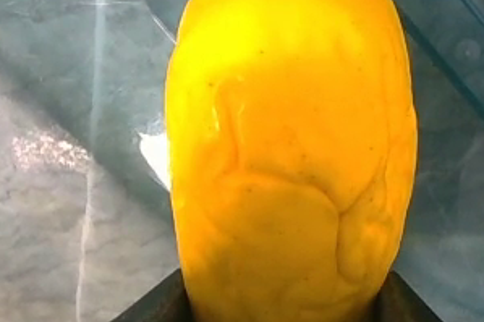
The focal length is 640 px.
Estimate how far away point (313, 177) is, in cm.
10.2
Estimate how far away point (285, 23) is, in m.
0.094
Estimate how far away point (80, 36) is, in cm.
15.1
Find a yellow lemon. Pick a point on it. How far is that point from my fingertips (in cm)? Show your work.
Where the fingertips would meet: pixel (285, 284), depth ≈ 14.9 cm
Yellow lemon: pixel (293, 139), depth ≈ 9.9 cm
Forward = object depth - fingertip depth = 9.9 - 14.9 = -5.0 cm
Right of the fingertips ≈ 0.3 cm
Down from the fingertips ≈ -2.9 cm
Distance = √(forward² + right² + down²) = √((-5.0)² + 0.3² + (-2.9)²) = 5.8 cm
